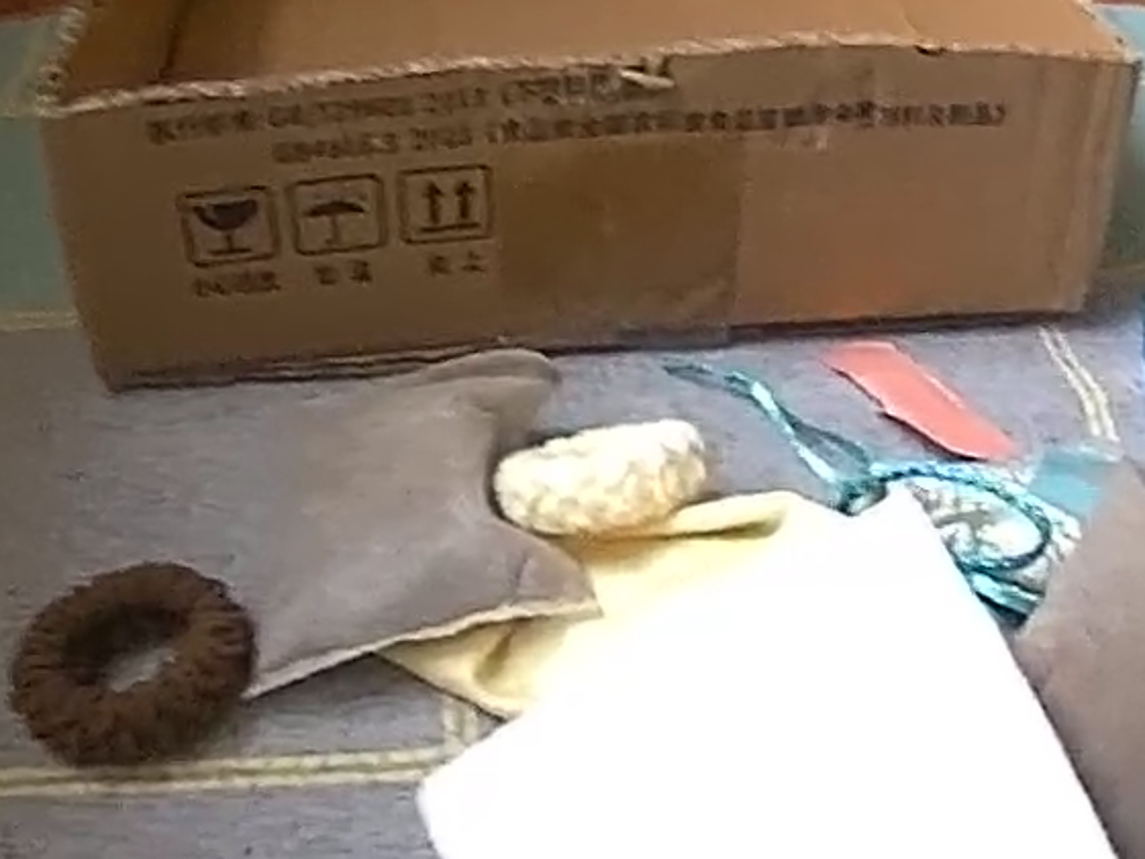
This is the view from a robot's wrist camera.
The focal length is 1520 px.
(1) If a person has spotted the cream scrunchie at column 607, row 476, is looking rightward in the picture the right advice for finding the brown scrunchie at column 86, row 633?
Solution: no
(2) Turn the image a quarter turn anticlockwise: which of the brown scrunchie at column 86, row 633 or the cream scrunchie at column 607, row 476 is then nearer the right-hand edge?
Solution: the brown scrunchie
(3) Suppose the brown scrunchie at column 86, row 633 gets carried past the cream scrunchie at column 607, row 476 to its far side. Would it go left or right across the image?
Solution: right
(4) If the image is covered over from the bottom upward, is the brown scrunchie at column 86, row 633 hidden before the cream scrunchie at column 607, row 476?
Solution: yes
